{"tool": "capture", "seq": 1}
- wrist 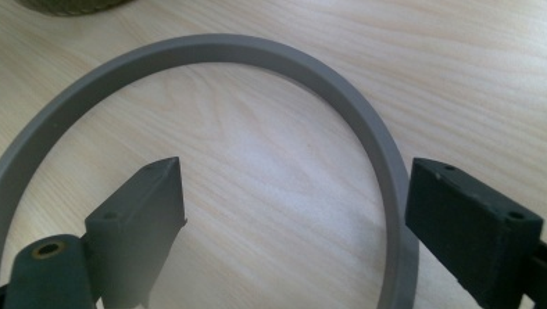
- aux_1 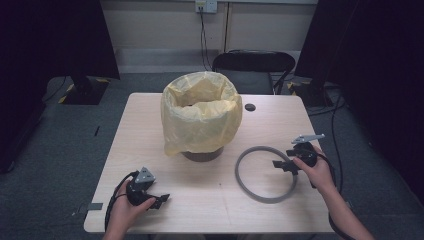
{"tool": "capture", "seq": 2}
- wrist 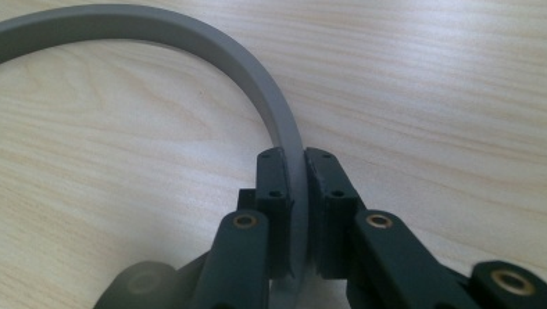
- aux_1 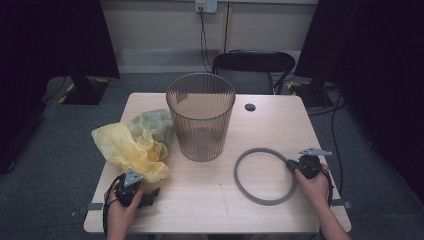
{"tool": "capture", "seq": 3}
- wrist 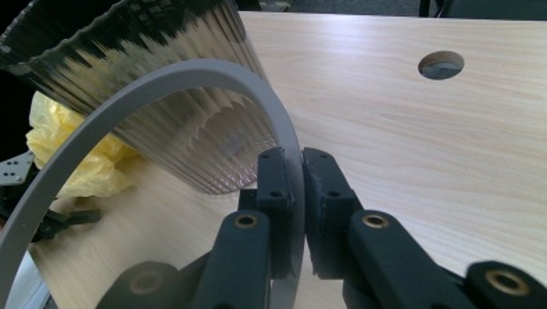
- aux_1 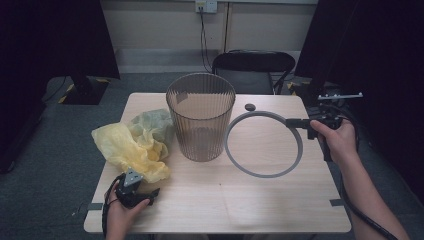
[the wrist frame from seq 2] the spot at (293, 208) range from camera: 87 mm
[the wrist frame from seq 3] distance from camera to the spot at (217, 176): 354 mm
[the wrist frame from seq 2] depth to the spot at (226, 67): 139 mm
